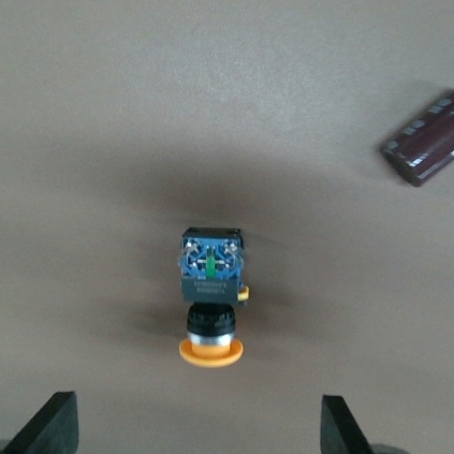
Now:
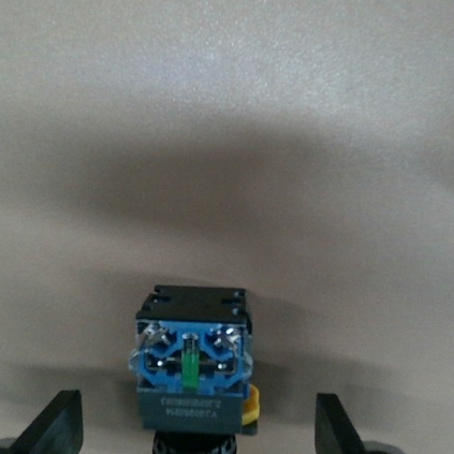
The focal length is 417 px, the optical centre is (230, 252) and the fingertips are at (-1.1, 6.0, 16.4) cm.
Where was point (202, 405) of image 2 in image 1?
[216, 286]
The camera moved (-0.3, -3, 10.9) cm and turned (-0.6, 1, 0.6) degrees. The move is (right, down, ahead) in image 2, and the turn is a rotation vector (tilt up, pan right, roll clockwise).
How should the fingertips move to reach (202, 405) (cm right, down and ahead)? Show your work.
In image 1: (216, 286)
Lens distortion: small
With the camera's turn undone = (216, 286) rotated by (0.6, -1, -0.6) degrees = (209, 282)
Shift in y = 282 - 405 = -123 px
Pixels from centre = 282 - 252 = 30 px
Depth = (focal length · move down - pixels from centre · move ahead) / shift = (417 · (-3) - 30 · 10.9) / (-123) = (-1251 - 327) / (-123) = -1578 / (-123) = 12.8 cm
Right of the camera = (x - centre x) · depth / focal length = (202 - 230) · 12.8 / 417 = -0.9 cm
Down from the camera = (y - centre y) · depth / focal length = (405 - 252) · 12.8 / 417 = 4.7 cm
From the fingertips = (right, down, depth) - fingertips = (-0.9, 4.7, 12.8) - (-1.1, 6.0, 16.4) = (0.2, -1.3, -3.6) cm
Is that point where the fingertips would close? maybe
